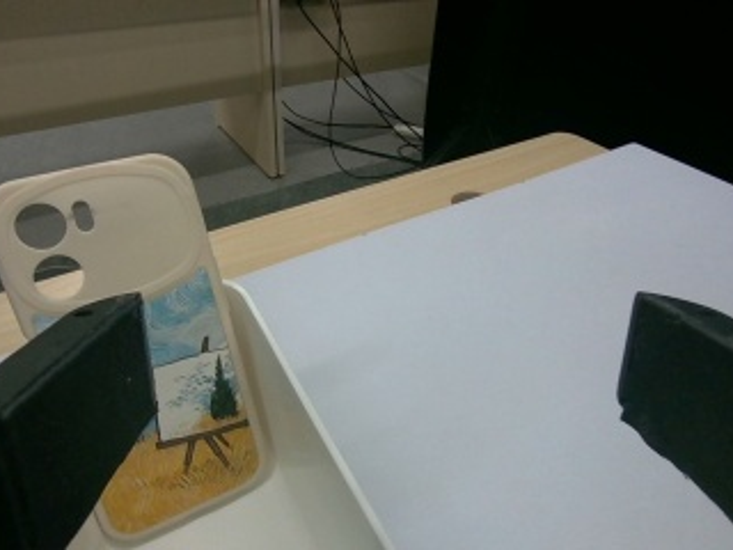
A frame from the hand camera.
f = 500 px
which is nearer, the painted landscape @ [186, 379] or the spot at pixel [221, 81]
painted landscape @ [186, 379]

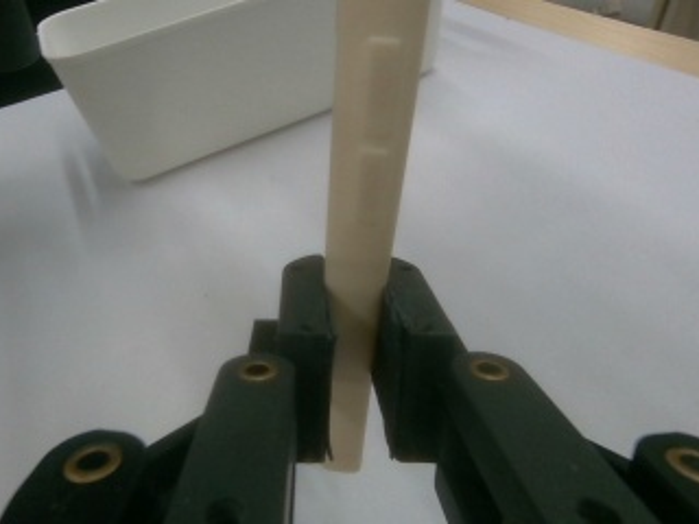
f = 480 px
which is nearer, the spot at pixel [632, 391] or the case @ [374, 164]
case @ [374, 164]

